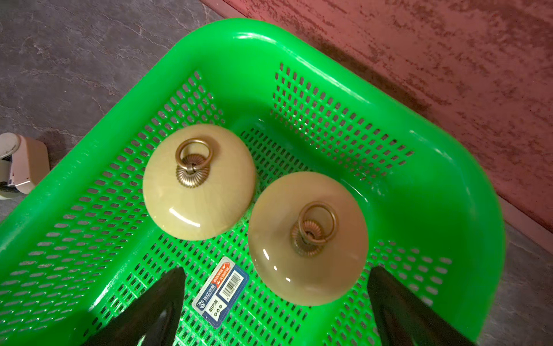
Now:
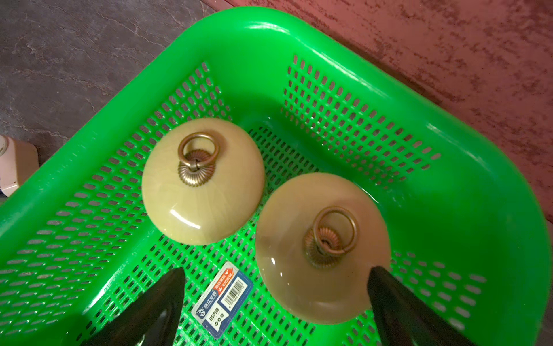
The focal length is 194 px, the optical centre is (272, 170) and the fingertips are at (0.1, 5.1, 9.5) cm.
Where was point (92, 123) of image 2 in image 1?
[94, 132]
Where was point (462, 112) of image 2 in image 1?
[448, 116]
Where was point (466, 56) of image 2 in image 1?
[452, 64]
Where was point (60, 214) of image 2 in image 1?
[67, 218]
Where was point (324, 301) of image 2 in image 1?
[310, 285]
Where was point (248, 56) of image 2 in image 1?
[240, 63]
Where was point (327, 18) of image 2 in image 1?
[325, 24]
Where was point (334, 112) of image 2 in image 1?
[319, 114]
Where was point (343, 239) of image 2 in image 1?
[324, 230]
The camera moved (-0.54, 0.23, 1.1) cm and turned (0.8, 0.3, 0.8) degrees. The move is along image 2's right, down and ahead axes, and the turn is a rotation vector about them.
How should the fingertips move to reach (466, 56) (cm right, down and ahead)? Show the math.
Match in image 1: (452, 64)
Lens distortion: small
Corrected for the turn = (452, 64) rotated by (-0.8, -0.3, -0.8) degrees = (447, 66)
Disparity in x = 447 − 466 = -19 px
Pixels from centre = 447 − 272 = 175 px
Depth = (focal length × move right − pixels from centre × move ahead) ÷ disparity = (194 × (-0.54) − 175 × 1.1) ÷ (-19) = (-104.76 − 192.5) ÷ (-19) = -297.26 ÷ (-19) = 15.6 cm
Right of the camera ≈ 15.7 cm
Down from the camera ≈ -8.5 cm
From the fingertips = (right, down, depth) − fingertips = (15.7, -8.5, 15.6) − (0.1, 5.1, 9.5) = (15.6, -13.6, 6.1) cm
Is that point where the fingertips would close? no
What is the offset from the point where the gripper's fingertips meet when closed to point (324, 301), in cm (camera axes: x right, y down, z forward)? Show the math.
Match in image 1: (310, 285)
Lens distortion: small
Corrected for the turn = (310, 285) rotated by (-0.8, -0.3, -0.8) degrees = (311, 288)
Disparity in x = 311 − 324 = -13 px
Pixels from centre = 311 − 272 = 39 px
Depth = (focal length × move right − pixels from centre × move ahead) ÷ disparity = (194 × (-0.54) − 39 × 1.1) ÷ (-13) = (-104.76 − 42.9) ÷ (-13) = -147.66 ÷ (-13) = 11.4 cm
Right of the camera ≈ 3.0 cm
Down from the camera ≈ 7.2 cm
From the fingertips = (right, down, depth) − fingertips = (3.0, 7.2, 11.4) − (0.1, 5.1, 9.5) = (2.9, 2.1, 1.9) cm
Is that point where the fingertips would close? no
